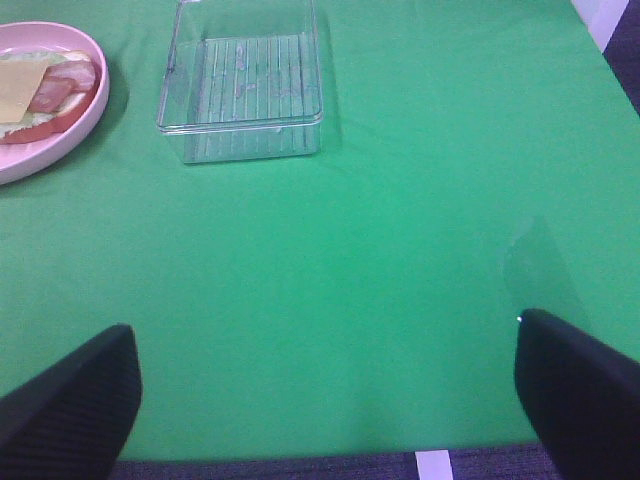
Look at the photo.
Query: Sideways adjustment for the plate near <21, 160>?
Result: 23.3 cm to the left
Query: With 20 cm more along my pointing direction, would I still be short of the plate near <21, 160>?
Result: Yes
